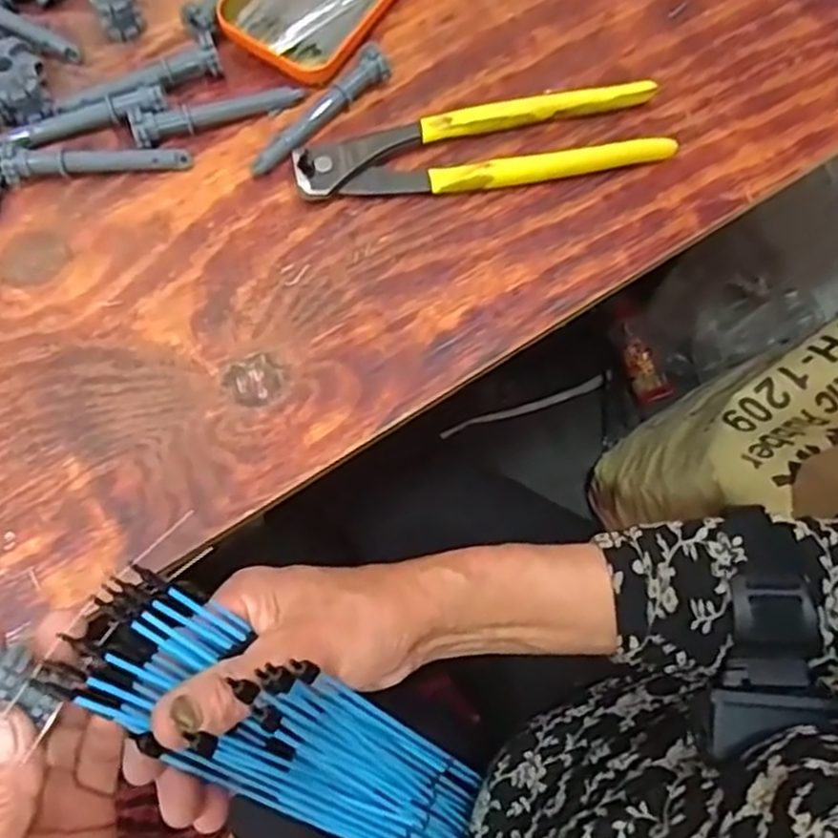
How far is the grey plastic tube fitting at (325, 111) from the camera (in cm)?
41.5
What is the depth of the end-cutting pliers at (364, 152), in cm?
41.0
